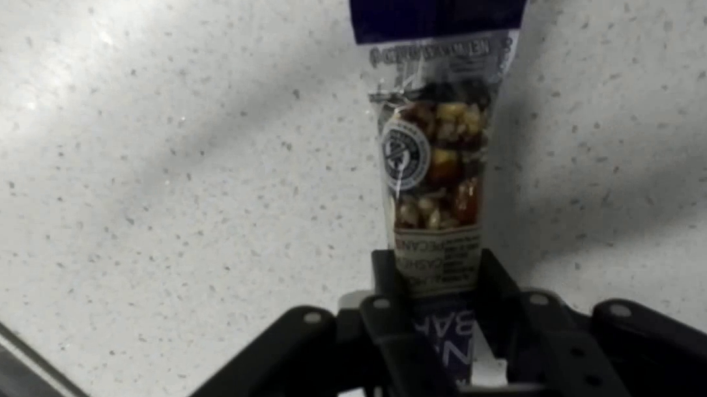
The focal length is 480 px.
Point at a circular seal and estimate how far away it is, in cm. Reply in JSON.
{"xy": [404, 144], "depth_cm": 12.9}
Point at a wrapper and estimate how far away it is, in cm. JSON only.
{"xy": [436, 44], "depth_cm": 11.7}
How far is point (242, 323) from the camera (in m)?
0.23
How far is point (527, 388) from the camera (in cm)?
9.5
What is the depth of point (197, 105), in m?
0.18
